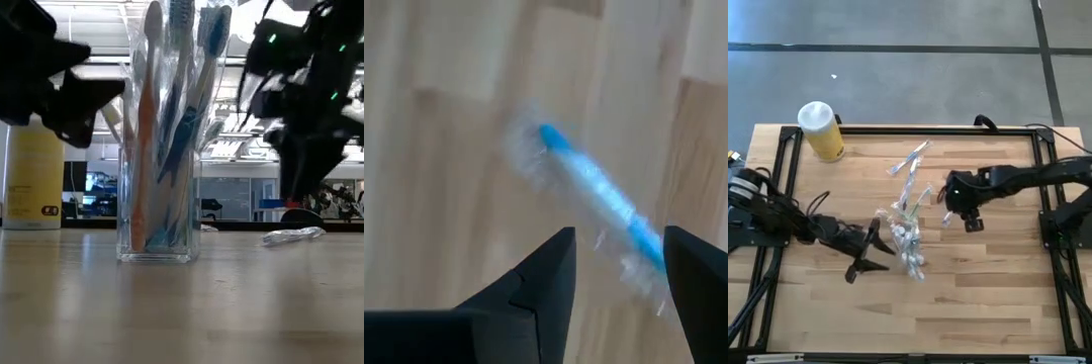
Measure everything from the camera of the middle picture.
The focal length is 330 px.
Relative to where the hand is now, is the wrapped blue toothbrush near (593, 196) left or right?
Left
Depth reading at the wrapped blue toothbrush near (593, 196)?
Approximately 0.164 m
